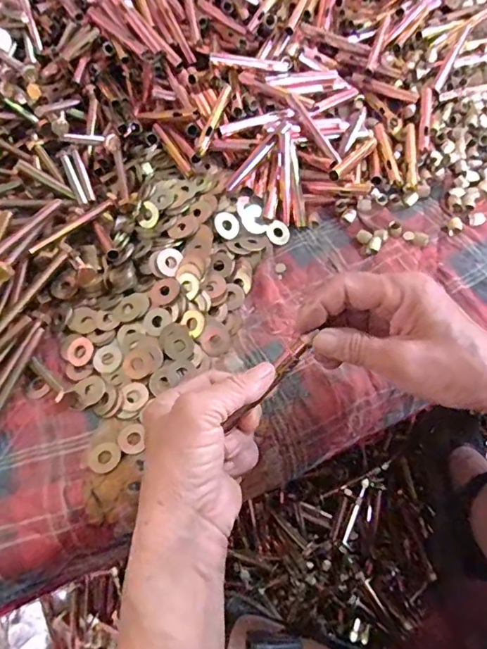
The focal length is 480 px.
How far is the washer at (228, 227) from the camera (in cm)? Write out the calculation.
Endpoints: (227, 211), (227, 240)
True size ~ 2.7 cm
Size in the image = 240 - 211 = 29 px
Distance from the camera = focal length * true size / size in the image = 480 * 2.7 / 29 = 44.7 cm
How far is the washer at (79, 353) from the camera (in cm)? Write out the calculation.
Endpoints: (88, 339), (70, 364)
True size ~ 2.7 cm
Size in the image = sqrt((88 - 70)**2 + (364 - 339)**2) = 31 px
Distance from the camera = focal length * true size / size in the image = 480 * 2.7 / 31 = 41.8 cm
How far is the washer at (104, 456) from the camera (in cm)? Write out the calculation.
Endpoints: (87, 457), (121, 457)
True size ~ 2.6 cm
Size in the image = 121 - 87 = 34 px
Distance from the camera = focal length * true size / size in the image = 480 * 2.6 / 34 = 36.7 cm
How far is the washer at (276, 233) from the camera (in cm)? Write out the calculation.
Endpoints: (278, 220), (278, 246)
True size ~ 2.4 cm
Size in the image = 246 - 220 = 26 px
Distance from the camera = focal length * true size / size in the image = 480 * 2.4 / 26 = 44.3 cm
